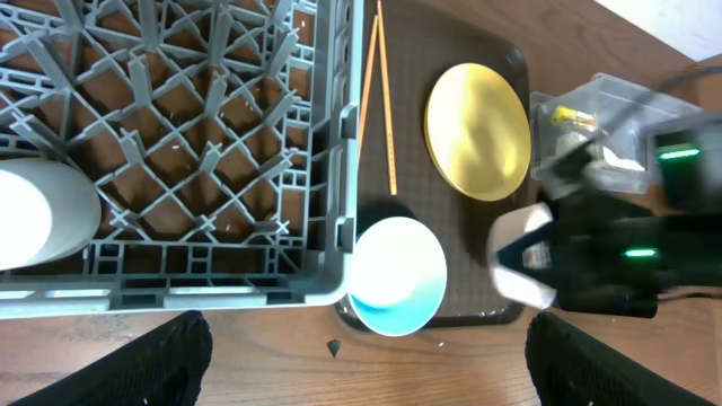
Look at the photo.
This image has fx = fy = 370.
Tell me how far it is between the white cup located at 41,214 and the surface at 467,328. Use cm. Answer: 44.1 cm.
The surface at 433,53 from the surface at 144,367, distance? Use cm. Answer: 48.7 cm.
What's the depth of the surface at 191,364 in this frame? Use cm. Answer: 9.1 cm.
In this image, is the white cup located at 41,214 over 9.5 cm away from the camera? Answer yes or no. Answer: Yes.
nearer the camera? the surface at 388,301 or the surface at 144,367 Answer: The surface at 144,367.
